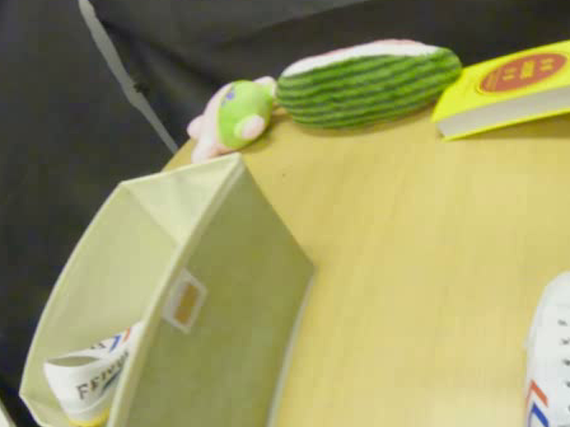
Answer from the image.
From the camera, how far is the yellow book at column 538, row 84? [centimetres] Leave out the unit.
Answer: 44.2
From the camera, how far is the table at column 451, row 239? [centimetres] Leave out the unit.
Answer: 41.5
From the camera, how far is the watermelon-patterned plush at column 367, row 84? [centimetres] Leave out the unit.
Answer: 58.4
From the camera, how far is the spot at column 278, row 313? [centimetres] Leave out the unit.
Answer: 40.0
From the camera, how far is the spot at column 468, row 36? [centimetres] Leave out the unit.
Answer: 71.0
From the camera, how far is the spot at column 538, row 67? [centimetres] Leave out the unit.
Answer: 47.2
